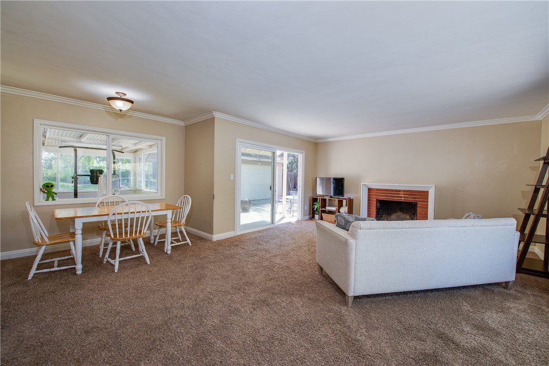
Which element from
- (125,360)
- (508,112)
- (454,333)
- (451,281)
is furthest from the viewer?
(508,112)

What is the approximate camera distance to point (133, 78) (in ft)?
9.07

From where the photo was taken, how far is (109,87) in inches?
120

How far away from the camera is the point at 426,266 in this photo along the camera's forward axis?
2240 mm

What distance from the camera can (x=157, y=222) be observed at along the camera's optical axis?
3.89 meters

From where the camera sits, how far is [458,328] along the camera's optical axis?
72.8 inches

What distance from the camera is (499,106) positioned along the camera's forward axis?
3523 mm

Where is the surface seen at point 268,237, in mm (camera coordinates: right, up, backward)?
(-114, -1114, -4562)

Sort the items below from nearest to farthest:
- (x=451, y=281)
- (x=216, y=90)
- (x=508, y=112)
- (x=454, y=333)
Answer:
(x=454, y=333)
(x=451, y=281)
(x=216, y=90)
(x=508, y=112)

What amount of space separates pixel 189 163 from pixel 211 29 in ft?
11.2

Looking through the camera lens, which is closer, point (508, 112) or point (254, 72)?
point (254, 72)

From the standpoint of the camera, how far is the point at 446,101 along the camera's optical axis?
3359 mm

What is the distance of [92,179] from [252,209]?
3.04 m

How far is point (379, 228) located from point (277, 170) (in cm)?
382

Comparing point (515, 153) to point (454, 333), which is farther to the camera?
point (515, 153)

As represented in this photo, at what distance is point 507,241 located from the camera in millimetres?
2396

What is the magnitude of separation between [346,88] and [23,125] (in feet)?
15.4

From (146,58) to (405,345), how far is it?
3.44 meters

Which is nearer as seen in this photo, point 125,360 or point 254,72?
point 125,360

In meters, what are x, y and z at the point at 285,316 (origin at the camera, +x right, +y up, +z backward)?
(0.10, -1.19, -1.98)

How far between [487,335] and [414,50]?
249cm

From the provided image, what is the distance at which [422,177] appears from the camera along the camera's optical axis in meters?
5.08

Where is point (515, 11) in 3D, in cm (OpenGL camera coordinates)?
(169, 120, -157)
